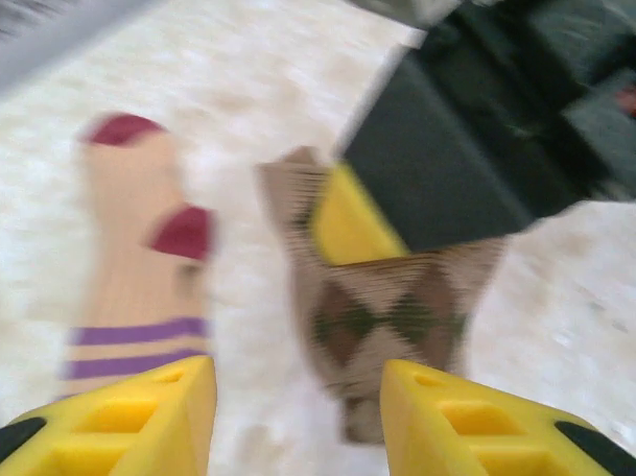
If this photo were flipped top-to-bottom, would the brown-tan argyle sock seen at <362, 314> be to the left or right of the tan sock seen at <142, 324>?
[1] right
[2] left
[1] right
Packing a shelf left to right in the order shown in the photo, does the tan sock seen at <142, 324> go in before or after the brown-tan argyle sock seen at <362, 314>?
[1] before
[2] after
[1] before
